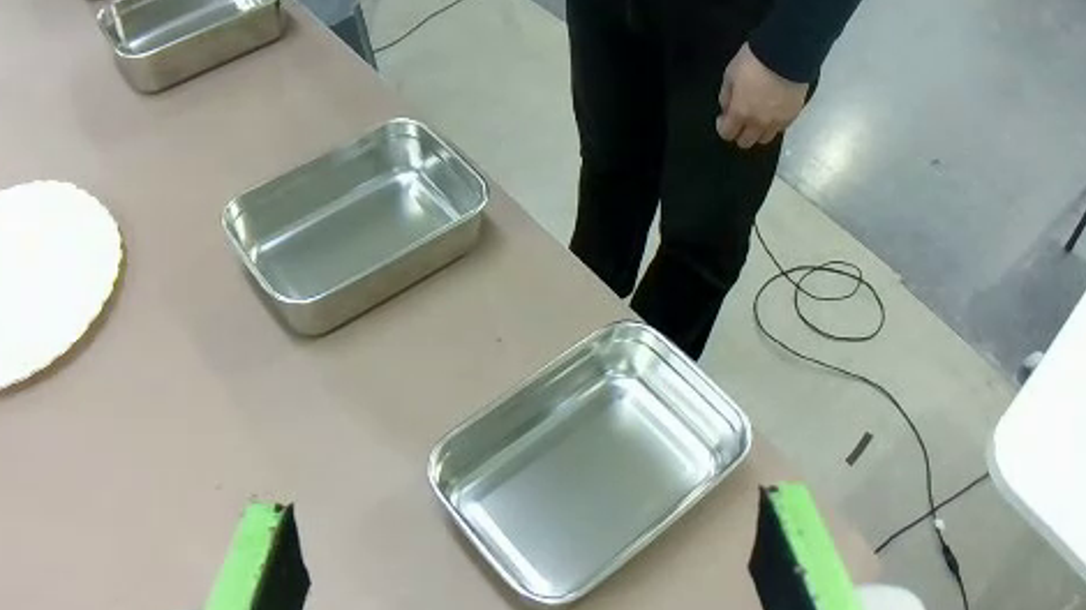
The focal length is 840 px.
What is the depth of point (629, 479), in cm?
54.3
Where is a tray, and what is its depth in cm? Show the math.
Pixel: (592, 454)
Endpoints: (479, 547), (697, 365)
Span in the image = sqrt((697 - 479)^2 + (547 - 365)^2) = 284 px
Real span: about 18.5 cm
Depth = focal length * real span / span in the image = 840 * 18.5 / 284 = 54.7 cm
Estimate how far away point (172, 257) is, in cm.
65.4
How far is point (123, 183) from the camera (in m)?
0.709
